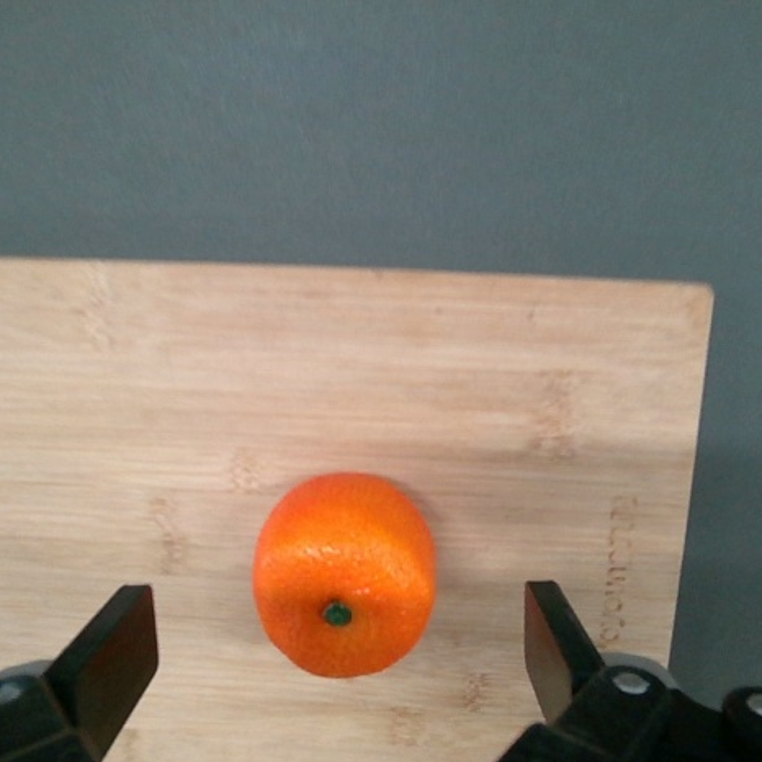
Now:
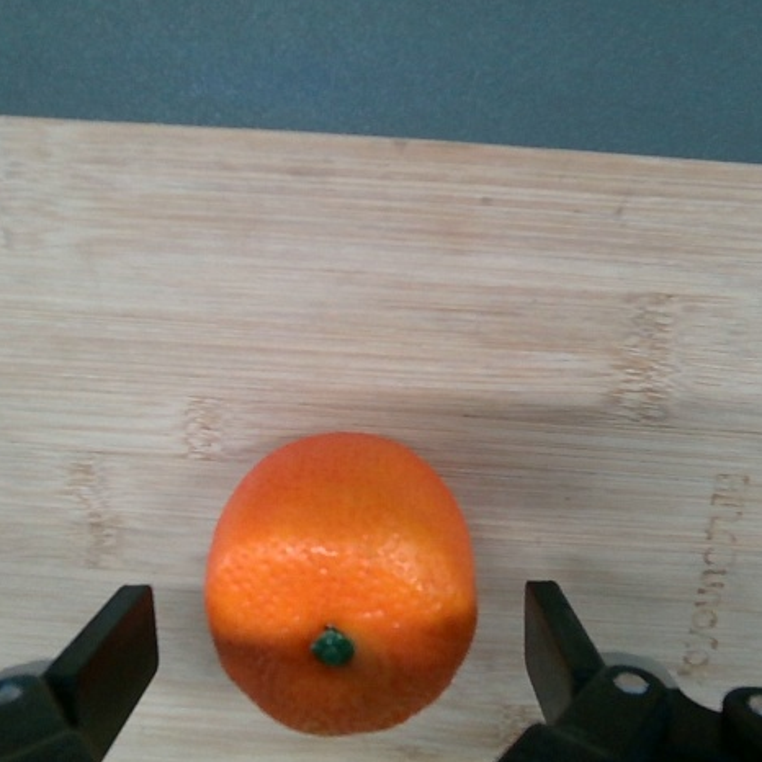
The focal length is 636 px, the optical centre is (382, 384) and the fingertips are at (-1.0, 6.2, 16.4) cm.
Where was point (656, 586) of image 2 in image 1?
[576, 580]
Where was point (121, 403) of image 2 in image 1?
[188, 454]
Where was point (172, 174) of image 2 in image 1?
[223, 297]
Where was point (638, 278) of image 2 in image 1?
[547, 360]
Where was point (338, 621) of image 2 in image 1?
[340, 596]
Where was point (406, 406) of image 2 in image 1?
[388, 452]
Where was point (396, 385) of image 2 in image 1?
[381, 438]
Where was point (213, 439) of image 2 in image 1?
[252, 478]
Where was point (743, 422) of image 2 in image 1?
[629, 459]
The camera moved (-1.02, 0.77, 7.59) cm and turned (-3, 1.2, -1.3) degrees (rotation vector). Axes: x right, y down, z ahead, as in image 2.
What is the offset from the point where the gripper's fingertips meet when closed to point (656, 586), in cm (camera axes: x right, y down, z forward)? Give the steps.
Same point in image 1: (576, 580)
Lens distortion: small
Corrected for the turn = (576, 580) rotated by (3, -1.2, 1.3) degrees = (555, 547)
Shift in x = 555 - 656 = -101 px
Pixels from centre = 555 - 382 = 173 px
Depth = (focal length * move right - pixels from centre * move ahead) / shift = (636 * (-1.02) - 173 * 7.59) / (-101) = (-648.72 - 1313.07) / (-101) = -1961.79 / (-101) = 19.4 cm
Right of the camera = (x - centre x) * depth / focal length = (656 - 382) * 19.4 / 636 = 8.4 cm
Down from the camera = (y - centre y) * depth / focal length = (586 - 384) * 19.4 / 636 = 6.2 cm
Offset = (right, down, depth) - fingertips = (8.4, 6.2, 19.4) - (-1.0, 6.2, 16.4) = (9.4, 0.0, 3.0) cm
Between the fingers? no
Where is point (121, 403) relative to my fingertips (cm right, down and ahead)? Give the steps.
Same point in image 1: (188, 454)
Lens distortion: small
Corrected for the turn = (188, 454) rotated by (3, -1.2, 1.3) degrees = (173, 416)
Shift in x = 173 - 121 = 52 px
Pixels from centre = 173 - 382 = -209 px
Depth = (focal length * move right - pixels from centre * move ahead) / shift = (636 * (-1.02) - (-209) * 7.59) / 52 = (-648.72 - (-1586.31)) / 52 = 937.59 / 52 = 18.0 cm
Right of the camera = (x - centre x) * depth / focal length = (121 - 382) * 18.0 / 636 = -7.4 cm
Down from the camera = (y - centre y) * depth / focal length = (403 - 384) * 18.0 / 636 = 0.5 cm
Offset = (right, down, depth) - fingertips = (-7.4, 0.5, 18.0) - (-1.0, 6.2, 16.4) = (-6.4, -5.7, 1.6) cm
Between the fingers? no
